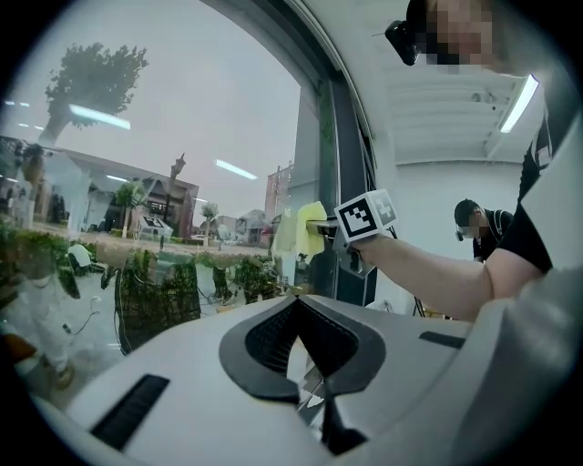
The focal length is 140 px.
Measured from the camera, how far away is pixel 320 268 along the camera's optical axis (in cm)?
56.9

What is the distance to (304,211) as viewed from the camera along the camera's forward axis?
338 millimetres

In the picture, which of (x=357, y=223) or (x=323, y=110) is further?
(x=323, y=110)

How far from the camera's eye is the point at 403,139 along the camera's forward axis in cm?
149.4

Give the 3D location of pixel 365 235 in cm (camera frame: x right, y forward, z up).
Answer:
(11.6, 20.1, -0.9)

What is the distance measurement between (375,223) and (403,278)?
0.344 feet

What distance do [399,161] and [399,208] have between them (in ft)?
4.818

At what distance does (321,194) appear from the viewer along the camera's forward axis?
62.0 cm

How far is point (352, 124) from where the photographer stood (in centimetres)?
61.5

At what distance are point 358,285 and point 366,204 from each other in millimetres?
435

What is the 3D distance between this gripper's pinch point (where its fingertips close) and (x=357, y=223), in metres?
0.151

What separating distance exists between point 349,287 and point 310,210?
0.390 metres

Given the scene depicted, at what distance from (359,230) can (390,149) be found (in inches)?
68.70

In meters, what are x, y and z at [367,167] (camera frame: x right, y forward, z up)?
(0.587, 0.938, 0.482)

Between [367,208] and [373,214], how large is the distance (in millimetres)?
13

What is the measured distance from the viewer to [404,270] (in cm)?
17.8

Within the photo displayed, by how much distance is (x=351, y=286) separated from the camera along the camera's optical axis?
516mm

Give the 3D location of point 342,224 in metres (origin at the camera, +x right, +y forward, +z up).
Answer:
(0.084, 0.224, 0.009)

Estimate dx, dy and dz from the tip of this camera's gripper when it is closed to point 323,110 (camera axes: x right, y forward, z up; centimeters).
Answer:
(19.2, 58.2, 80.5)

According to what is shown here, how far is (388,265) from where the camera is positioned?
0.198 metres

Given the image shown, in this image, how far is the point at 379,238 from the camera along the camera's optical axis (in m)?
0.209
